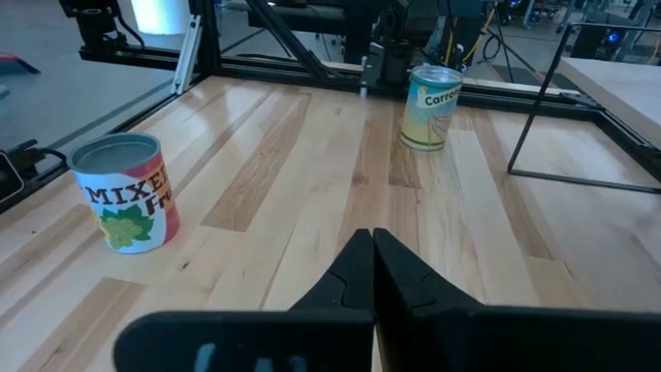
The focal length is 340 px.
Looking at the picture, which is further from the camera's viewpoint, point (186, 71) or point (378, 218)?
point (186, 71)

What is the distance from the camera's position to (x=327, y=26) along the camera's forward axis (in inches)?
39.13

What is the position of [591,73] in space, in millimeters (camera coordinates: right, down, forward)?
(242, -107, 308)

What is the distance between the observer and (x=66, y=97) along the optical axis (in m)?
2.286

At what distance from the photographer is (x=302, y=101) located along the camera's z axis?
58.4 centimetres

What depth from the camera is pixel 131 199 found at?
0.842 feet

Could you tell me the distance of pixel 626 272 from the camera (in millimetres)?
308

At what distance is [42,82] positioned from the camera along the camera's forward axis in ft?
8.164

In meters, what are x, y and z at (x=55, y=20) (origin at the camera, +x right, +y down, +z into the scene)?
(-3.337, -1.999, 3.922)

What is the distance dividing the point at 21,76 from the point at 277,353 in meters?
3.575

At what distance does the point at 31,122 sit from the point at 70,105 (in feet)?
0.869

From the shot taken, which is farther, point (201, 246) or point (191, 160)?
point (191, 160)

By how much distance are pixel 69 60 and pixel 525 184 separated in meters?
3.732

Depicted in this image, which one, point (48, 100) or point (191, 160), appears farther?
point (48, 100)

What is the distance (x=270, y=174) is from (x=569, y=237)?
13.18 inches

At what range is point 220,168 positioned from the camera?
0.401 meters

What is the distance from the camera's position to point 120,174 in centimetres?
24.2
